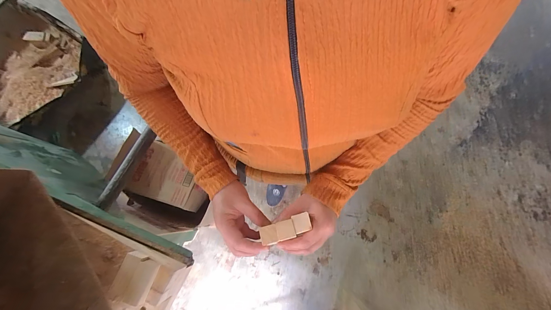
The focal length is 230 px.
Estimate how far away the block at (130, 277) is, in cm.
36.5
